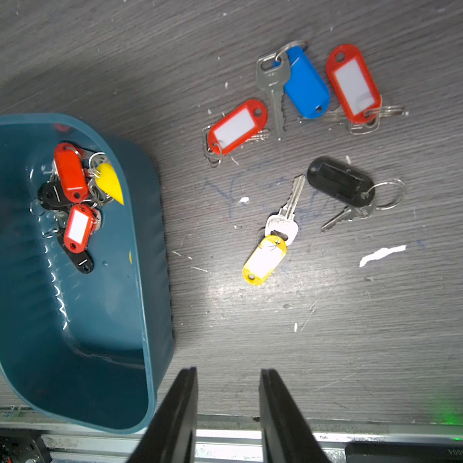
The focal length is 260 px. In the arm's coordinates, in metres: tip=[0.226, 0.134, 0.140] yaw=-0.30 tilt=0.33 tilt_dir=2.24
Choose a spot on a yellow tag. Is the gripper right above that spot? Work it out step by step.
Yellow tag: at (268, 254)
Where the gripper would land: (280, 255)
Offset right in the image ≈ -0.009 m
Offset up in the image ≈ -0.001 m
Image right, in the arm's axes = (cos(yaw), sin(yaw)) = (cos(-0.30), sin(-0.30)) = (0.955, -0.296)
Image up, in the arm's axes = (-sin(yaw), cos(yaw)) = (0.296, 0.955)
Move = offset right * image right + offset up * image up = -0.009 * (0.955, -0.296) + (-0.001) * (0.296, 0.955) = (-0.009, 0.002) m
Target = tip + move = (0.226, 0.134) + (-0.009, 0.002) = (0.217, 0.136) m
Distance to move = sqrt((-0.009)^2 + 0.002^2) = 0.009 m
Lined up (within 0.02 m)? 0.009 < 0.02, so yes
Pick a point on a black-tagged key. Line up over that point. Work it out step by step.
Black-tagged key: at (332, 177)
Where the gripper would land: (280, 255)
Offset right in the image ≈ 0.035 m
Offset up in the image ≈ 0.059 m
Image right, in the arm's axes = (cos(yaw), sin(yaw)) = (cos(-0.30), sin(-0.30)) = (0.955, -0.296)
Image up, in the arm's axes = (-sin(yaw), cos(yaw)) = (0.296, 0.955)
Move = offset right * image right + offset up * image up = 0.035 * (0.955, -0.296) + 0.059 * (0.296, 0.955) = (0.051, 0.046) m
Target = tip + move = (0.226, 0.134) + (0.051, 0.046) = (0.277, 0.180) m
Distance to move = sqrt(0.051^2 + 0.046^2) = 0.069 m
Lined up to begin with (within 0.02 m)? 0.069 >= 0.02, so no
